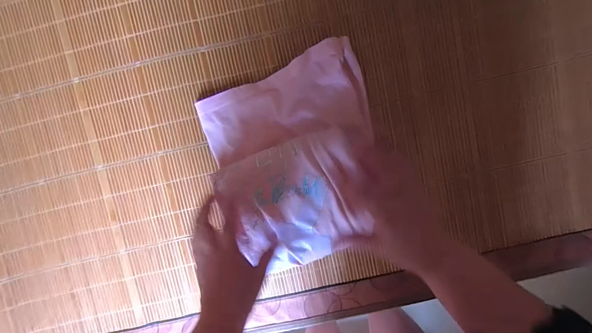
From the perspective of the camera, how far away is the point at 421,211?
270 millimetres

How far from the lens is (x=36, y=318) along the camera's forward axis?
426 millimetres

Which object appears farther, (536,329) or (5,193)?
(5,193)

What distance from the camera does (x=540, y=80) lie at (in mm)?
384

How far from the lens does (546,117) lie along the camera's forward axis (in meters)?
0.393

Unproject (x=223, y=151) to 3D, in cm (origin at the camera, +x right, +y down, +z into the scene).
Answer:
(-10.6, -2.2, 39.0)

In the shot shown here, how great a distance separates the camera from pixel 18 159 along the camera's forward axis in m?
0.415

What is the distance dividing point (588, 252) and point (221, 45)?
0.623 m

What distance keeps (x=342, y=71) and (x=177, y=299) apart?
42.3 cm

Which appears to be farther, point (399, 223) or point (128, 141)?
point (128, 141)

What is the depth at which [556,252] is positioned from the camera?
1.350 feet

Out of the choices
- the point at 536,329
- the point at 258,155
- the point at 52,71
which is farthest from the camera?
the point at 52,71

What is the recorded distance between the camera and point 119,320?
0.421m

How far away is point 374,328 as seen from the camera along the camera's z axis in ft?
2.100

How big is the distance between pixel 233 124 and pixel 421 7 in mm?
312

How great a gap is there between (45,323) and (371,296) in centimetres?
51.9

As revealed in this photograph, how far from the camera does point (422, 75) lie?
1.270 feet

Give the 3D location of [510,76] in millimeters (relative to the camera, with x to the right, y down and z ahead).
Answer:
(307, -129, 384)

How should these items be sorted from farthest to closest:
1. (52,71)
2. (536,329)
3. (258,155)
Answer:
(52,71)
(258,155)
(536,329)

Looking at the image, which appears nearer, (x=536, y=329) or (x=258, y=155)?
(x=536, y=329)

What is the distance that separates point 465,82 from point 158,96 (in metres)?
0.448

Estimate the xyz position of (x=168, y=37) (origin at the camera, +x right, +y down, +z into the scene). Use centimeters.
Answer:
(-18.5, -18.6, 38.8)

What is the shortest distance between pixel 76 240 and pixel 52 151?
0.142 meters
